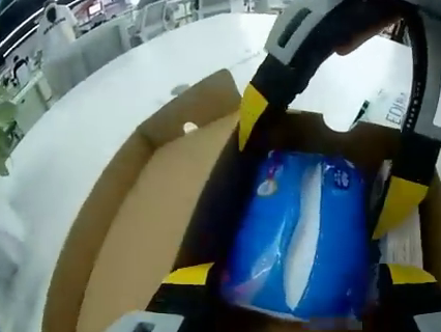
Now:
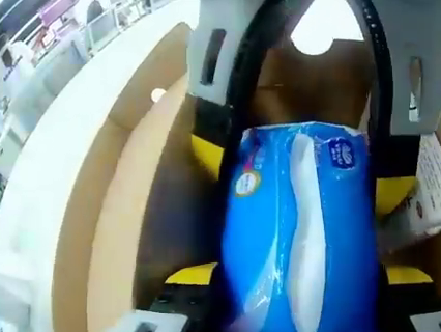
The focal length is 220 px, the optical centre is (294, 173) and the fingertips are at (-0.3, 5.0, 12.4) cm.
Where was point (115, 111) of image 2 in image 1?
[144, 127]
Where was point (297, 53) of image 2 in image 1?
[323, 127]
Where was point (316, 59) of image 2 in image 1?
[337, 134]
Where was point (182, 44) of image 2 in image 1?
[223, 89]
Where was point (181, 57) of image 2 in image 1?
[220, 101]
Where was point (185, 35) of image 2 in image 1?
[226, 81]
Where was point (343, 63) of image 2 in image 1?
[360, 140]
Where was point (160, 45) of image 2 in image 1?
[203, 83]
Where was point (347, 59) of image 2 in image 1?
[364, 137]
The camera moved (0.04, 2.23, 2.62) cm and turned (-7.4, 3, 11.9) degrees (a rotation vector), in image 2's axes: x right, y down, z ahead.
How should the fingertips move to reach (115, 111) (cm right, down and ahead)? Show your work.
Match in image 1: (144, 127)
Lens distortion: too large to triangulate
Depth by eye ≈ 17.3 cm
Right of the camera ≈ -19.4 cm
Down from the camera ≈ -6.7 cm
Offset = (right, down, depth) - fingertips = (-19.4, -6.7, 17.3) - (-0.3, 5.0, 12.4) = (-19.1, -11.7, 4.9) cm
If I closed now, would that point be between the fingertips? no
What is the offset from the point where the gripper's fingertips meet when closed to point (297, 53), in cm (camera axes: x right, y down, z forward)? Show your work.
Match in image 1: (323, 127)
Lens distortion: too large to triangulate
Depth by eye ≈ 14.4 cm
Right of the camera ≈ 0.3 cm
Down from the camera ≈ -8.7 cm
Offset = (right, down, depth) - fingertips = (0.3, -8.7, 14.4) - (-0.3, 5.0, 12.4) = (0.6, -13.7, 2.0) cm
If I closed now, would that point be between the fingertips? no
